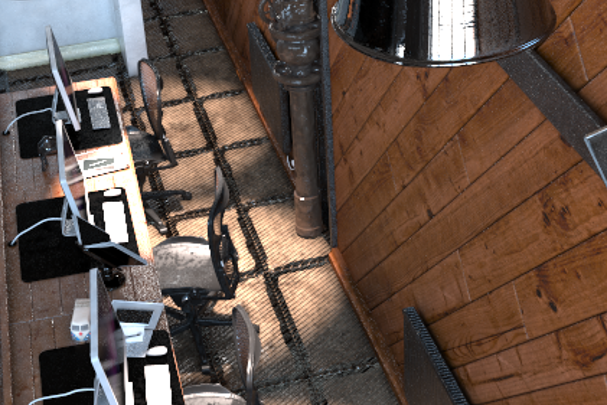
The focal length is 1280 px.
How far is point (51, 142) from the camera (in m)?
8.157
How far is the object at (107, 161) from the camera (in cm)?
824.1
